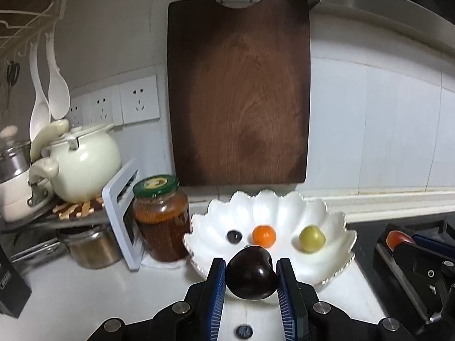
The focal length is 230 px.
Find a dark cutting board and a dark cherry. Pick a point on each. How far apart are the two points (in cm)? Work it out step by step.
Dark cutting board: pixel (237, 64), depth ≈ 36.0 cm
Dark cherry: pixel (252, 278), depth ≈ 10.9 cm
Offset across the image ≈ 29.0 cm
Depth offset = 36.0 − 10.9 = 25.1 cm
Distance = √(offset across the image² + depth offset²) = √(29.0² + 25.1²) = 38.4 cm
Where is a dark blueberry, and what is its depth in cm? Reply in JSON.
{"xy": [233, 236], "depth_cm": 42.8}
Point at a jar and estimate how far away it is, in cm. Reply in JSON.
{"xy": [160, 205], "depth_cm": 35.2}
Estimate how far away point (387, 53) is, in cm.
36.4
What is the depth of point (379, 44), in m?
0.354
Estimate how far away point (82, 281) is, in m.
0.342
